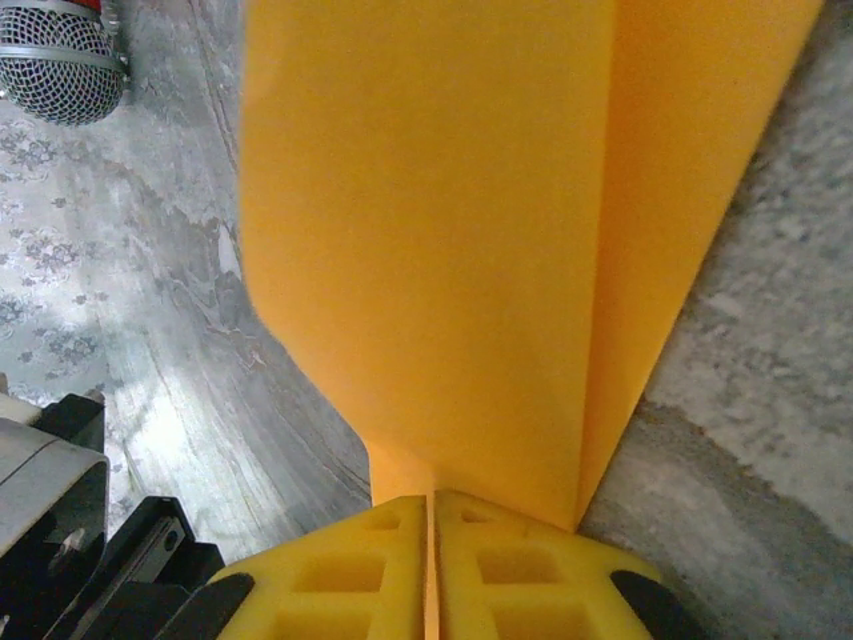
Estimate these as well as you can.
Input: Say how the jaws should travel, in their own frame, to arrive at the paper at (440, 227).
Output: right by 1 mm, up by 50 mm, forward by 11 mm
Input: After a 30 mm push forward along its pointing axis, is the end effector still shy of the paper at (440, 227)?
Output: no
